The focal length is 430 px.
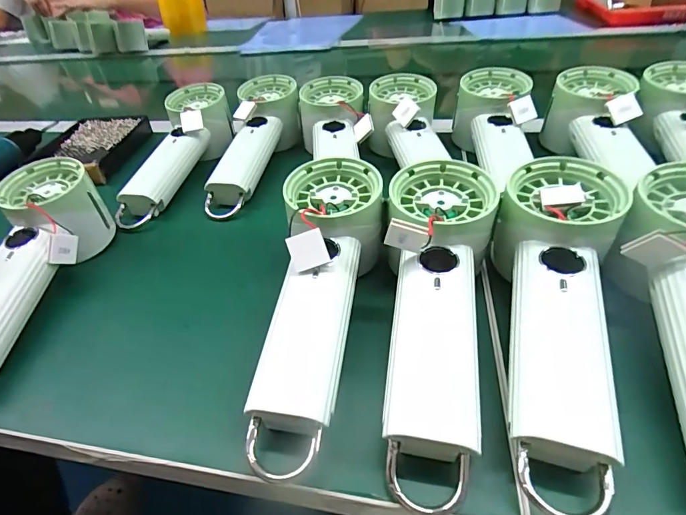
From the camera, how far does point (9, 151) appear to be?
455mm

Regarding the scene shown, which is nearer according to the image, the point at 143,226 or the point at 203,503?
the point at 143,226

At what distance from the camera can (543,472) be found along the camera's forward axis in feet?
0.63

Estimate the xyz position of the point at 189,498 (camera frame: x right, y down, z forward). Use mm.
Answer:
(-315, 493, 849)

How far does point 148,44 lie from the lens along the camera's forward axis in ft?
3.11

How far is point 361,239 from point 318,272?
0.141 ft

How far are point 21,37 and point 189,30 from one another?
0.58 metres

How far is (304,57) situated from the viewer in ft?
3.01

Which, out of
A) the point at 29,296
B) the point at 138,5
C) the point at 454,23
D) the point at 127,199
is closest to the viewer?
the point at 29,296

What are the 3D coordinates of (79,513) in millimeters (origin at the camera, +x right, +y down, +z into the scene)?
(-524, 510, 805)

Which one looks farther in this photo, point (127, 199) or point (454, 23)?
point (454, 23)

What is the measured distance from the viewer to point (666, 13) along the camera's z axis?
2.688 ft

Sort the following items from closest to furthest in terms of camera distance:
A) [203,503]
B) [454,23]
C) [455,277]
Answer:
1. [455,277]
2. [203,503]
3. [454,23]

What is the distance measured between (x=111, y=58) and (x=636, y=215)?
106.3cm

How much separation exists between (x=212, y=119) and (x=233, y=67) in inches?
24.68

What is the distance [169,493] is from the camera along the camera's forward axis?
85.4 cm

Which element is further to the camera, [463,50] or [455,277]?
[463,50]

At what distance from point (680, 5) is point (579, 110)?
65.9 cm

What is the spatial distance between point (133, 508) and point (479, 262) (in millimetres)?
901

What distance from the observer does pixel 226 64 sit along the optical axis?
38.08 inches

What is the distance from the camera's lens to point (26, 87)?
1.60 metres

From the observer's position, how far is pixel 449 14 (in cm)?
103.4

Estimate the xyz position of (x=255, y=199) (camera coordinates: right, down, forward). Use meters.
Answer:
(-0.080, -0.054, 0.385)
